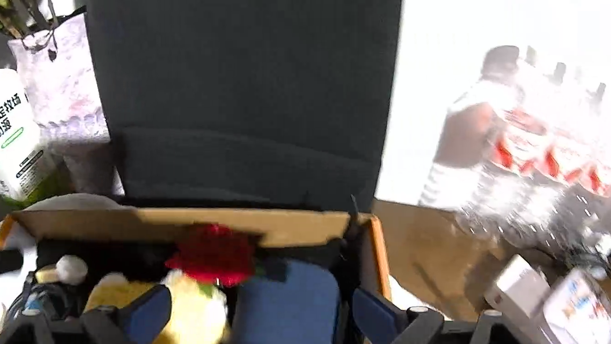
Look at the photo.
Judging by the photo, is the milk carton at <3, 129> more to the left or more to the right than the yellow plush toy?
left
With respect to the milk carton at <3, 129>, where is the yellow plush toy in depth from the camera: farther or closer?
closer
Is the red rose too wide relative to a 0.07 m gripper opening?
no
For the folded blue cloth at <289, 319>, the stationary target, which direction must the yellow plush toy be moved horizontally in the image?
right
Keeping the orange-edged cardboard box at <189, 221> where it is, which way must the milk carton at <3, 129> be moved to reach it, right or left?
right
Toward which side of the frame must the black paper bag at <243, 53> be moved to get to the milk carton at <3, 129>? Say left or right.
left
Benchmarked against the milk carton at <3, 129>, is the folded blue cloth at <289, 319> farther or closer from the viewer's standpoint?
closer
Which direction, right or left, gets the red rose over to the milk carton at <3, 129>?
left
